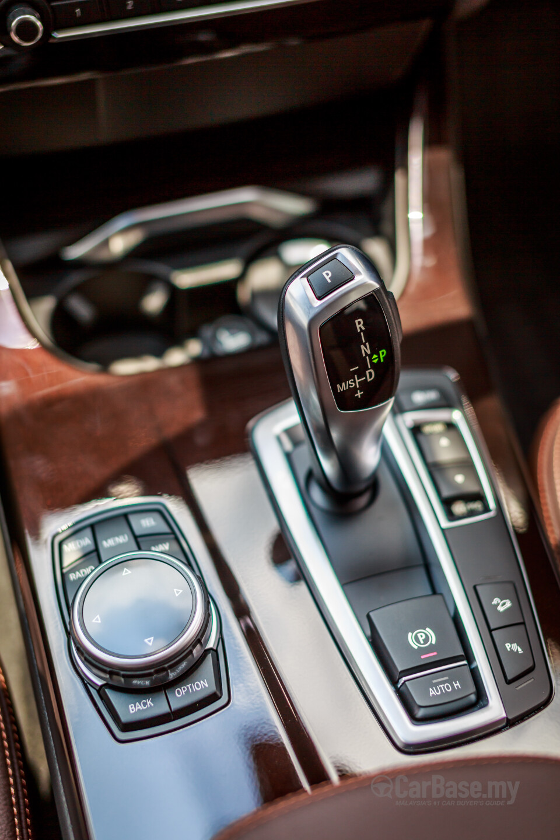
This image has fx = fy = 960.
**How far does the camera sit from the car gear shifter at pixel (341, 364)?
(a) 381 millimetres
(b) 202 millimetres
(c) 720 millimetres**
a

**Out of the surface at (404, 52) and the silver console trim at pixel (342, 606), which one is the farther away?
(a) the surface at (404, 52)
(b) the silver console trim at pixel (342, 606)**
a

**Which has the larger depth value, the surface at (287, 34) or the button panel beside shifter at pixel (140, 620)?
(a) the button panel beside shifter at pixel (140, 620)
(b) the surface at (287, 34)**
b

